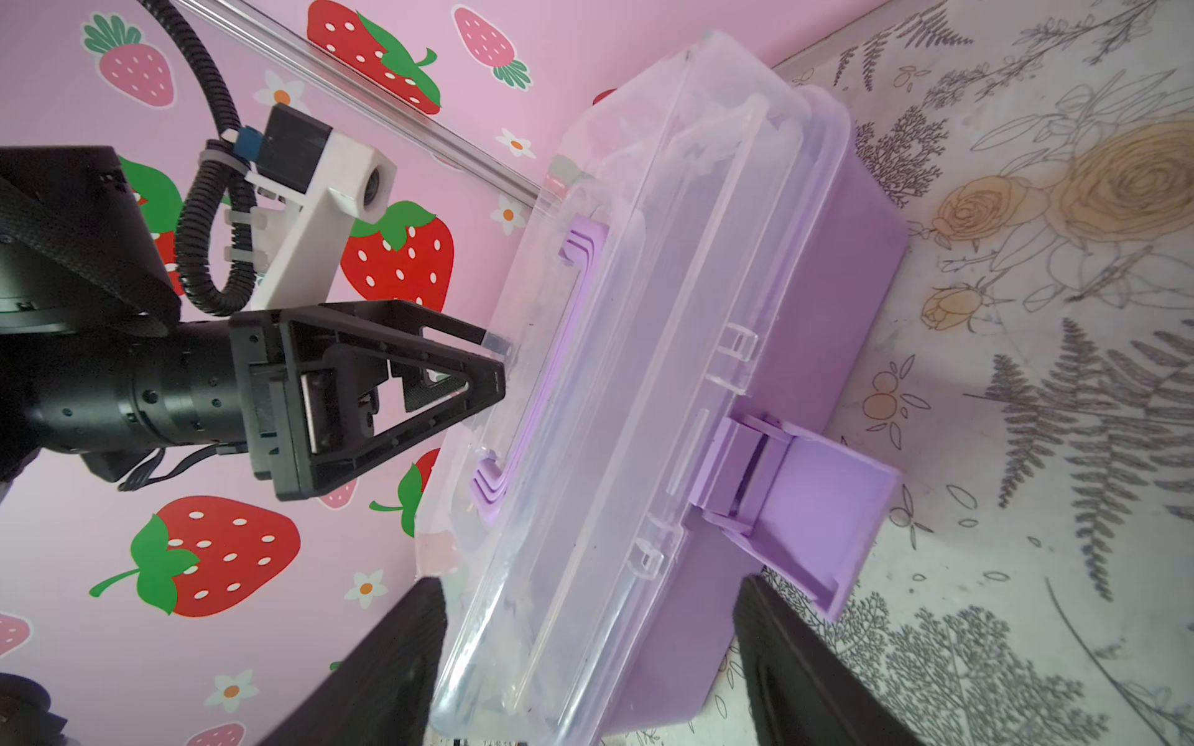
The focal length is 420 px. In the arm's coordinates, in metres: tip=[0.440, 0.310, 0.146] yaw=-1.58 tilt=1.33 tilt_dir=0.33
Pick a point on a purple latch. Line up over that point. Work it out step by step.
Purple latch: at (793, 495)
Where the gripper would land: (868, 649)
Offset right in the picture: about 0.014 m, after correcting for the viewing angle (in raw pixels, the point is left of the landing spot)
Offset up in the picture: about 0.038 m
Picture right, in the arm's axes = (cos(yaw), sin(yaw)) = (cos(-1.58), sin(-1.58)) = (-0.009, -1.000)
Picture up, in the arm's axes = (-sin(yaw), cos(yaw)) = (1.000, -0.009)
Move = offset right * picture right + offset up * picture up = 0.014 * (-0.009, -1.000) + 0.038 * (1.000, -0.009) = (0.038, -0.014) m
Target = tip + move = (0.440, 0.310) + (0.038, -0.014) = (0.478, 0.296) m
Distance to move = sqrt(0.038^2 + (-0.014)^2) = 0.040 m
Lined up to begin with (within 0.02 m)? 0.040 >= 0.02, so no
